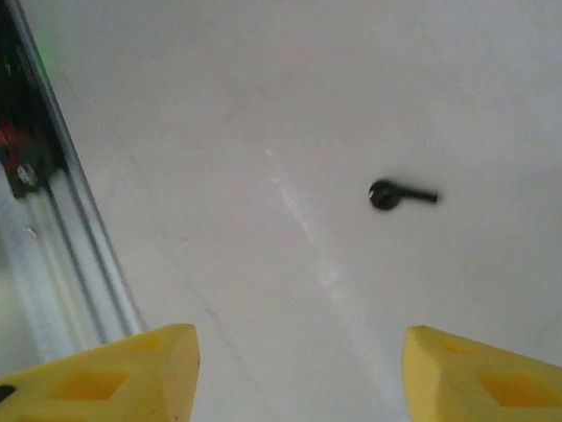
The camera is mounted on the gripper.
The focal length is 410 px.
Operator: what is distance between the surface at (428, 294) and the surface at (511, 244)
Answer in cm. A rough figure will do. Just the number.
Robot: 4
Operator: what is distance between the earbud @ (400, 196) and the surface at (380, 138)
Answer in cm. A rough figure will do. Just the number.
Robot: 3
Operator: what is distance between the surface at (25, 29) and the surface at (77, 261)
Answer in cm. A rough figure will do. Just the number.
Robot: 21
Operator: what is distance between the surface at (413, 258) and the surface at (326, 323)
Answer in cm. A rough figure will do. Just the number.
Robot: 6
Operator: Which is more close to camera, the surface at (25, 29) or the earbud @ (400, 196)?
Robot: earbud @ (400, 196)
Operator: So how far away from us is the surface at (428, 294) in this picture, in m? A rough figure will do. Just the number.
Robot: 0.20
